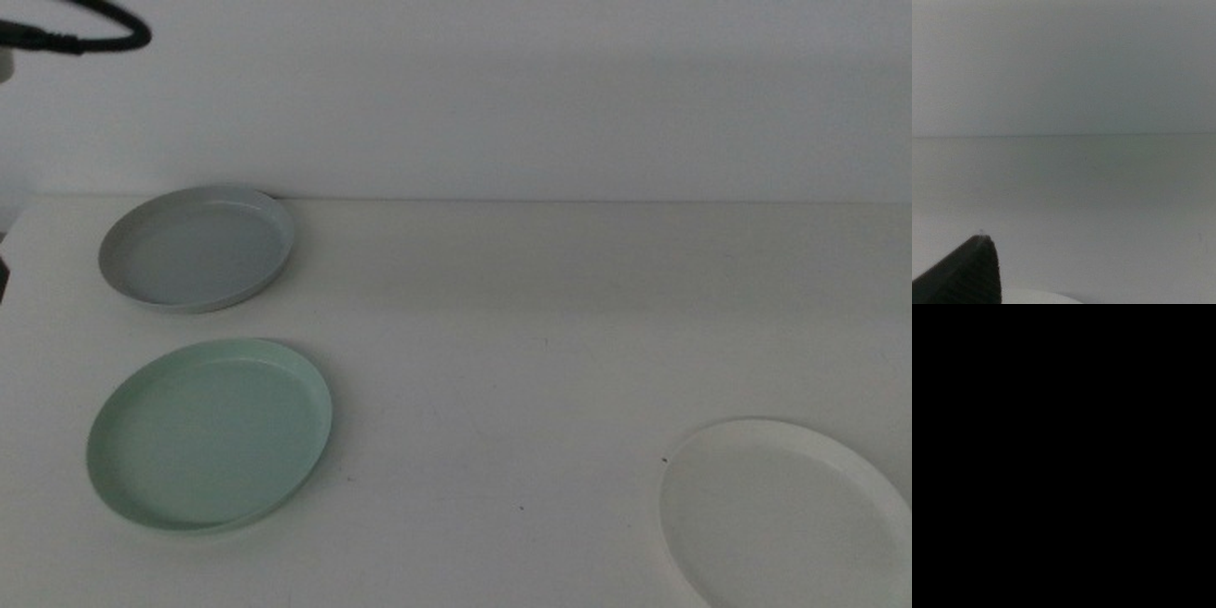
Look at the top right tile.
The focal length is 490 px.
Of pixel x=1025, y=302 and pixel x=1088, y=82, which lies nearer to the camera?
In the comparison between pixel x=1025, y=302 and pixel x=1088, y=82, the closer to the camera is pixel x=1025, y=302.
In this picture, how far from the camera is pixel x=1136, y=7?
Pixel x=1136, y=7 appears at a camera distance of 586 millimetres.
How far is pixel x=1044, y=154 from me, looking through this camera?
The photo places pixel x=1044, y=154 at a depth of 619 millimetres.
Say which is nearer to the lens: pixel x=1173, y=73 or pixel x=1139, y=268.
The nearer to the camera, of pixel x=1173, y=73 and pixel x=1139, y=268, is pixel x=1139, y=268.
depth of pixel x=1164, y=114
Pixel x=1164, y=114 lies at roughly 644 millimetres from the camera.
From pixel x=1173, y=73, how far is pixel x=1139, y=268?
Pixel x=1173, y=73 and pixel x=1139, y=268 sit about 291 millimetres from each other.
